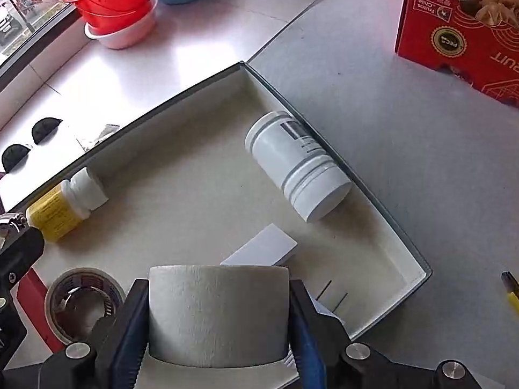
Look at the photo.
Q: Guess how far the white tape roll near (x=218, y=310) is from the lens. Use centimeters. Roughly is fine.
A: Roughly 9 centimeters
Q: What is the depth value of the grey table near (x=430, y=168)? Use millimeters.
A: Roughly 218 millimeters
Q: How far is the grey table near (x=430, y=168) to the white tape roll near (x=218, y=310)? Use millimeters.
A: Roughly 216 millimeters
